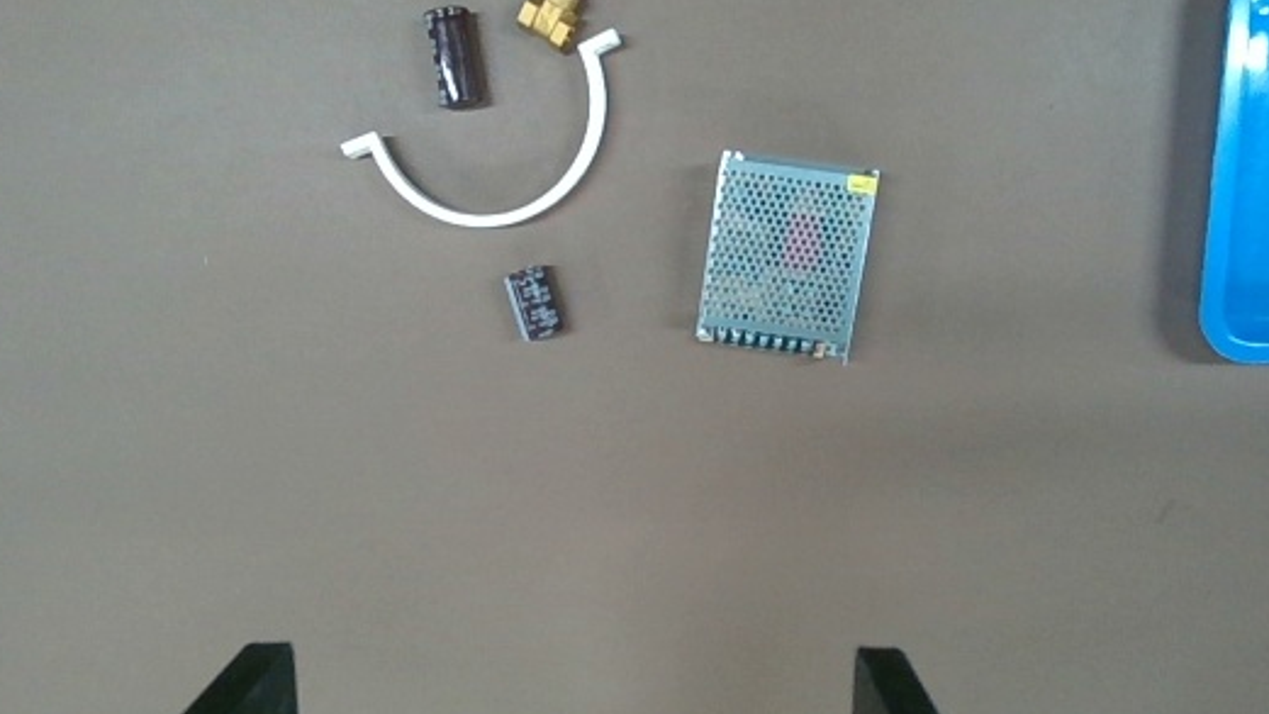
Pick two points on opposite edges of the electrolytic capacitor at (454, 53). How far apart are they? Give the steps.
Actual span ≈ 6.3 cm
Opposite edges: (447, 8), (464, 107)
Apparent span = √((464 − 447)² + (107 − 8)²) = 100 px
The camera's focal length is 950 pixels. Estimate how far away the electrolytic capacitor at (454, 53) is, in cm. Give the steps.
Distance = focal length × actual span ÷ apparent span = 950 × 6.3 ÷ 100 = 59.9 cm
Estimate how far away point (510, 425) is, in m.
0.680
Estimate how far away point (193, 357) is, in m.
0.683
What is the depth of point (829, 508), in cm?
67.9
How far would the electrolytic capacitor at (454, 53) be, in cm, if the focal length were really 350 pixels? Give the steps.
Distance = focal length × actual span ÷ apparent span = 350 × 6.3 ÷ 100 = 22.1 cm
